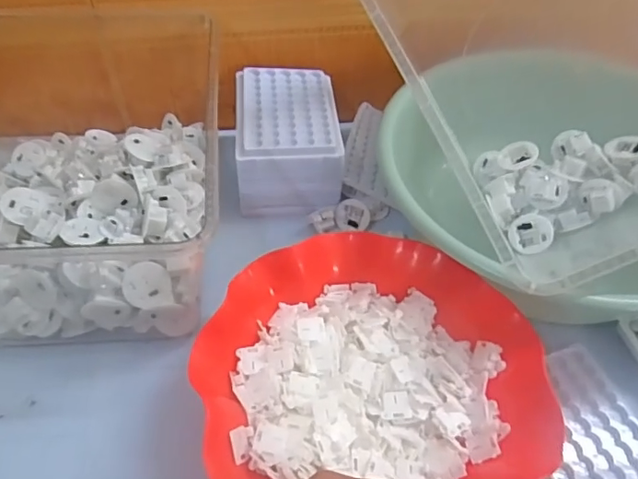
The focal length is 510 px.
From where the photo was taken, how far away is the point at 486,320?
379mm

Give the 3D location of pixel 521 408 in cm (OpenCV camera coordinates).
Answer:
(13.0, 10.9, 34.1)

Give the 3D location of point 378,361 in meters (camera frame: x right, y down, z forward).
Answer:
(0.042, 0.086, 0.364)

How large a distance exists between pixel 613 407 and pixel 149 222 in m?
0.359

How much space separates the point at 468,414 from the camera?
356 mm

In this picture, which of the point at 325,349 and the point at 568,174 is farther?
the point at 568,174

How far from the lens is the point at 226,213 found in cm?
49.9

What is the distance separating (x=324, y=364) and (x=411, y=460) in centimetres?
8.3

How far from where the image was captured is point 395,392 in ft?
1.197

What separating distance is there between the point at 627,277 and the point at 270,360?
0.347m

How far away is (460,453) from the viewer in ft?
1.110

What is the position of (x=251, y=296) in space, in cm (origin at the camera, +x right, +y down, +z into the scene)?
(-5.0, 4.2, 38.0)

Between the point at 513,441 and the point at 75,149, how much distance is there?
46.3 centimetres

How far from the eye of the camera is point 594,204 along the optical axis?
432 millimetres

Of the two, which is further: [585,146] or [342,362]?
[585,146]

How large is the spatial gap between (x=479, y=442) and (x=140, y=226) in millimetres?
278

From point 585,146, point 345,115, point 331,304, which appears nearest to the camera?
point 331,304

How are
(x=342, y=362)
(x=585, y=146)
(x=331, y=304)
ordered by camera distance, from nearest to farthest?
1. (x=342, y=362)
2. (x=331, y=304)
3. (x=585, y=146)

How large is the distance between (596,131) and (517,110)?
6.9 cm

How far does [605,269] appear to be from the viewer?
33.2cm

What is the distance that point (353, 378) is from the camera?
35.9 centimetres

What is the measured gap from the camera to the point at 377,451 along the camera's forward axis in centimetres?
33.6
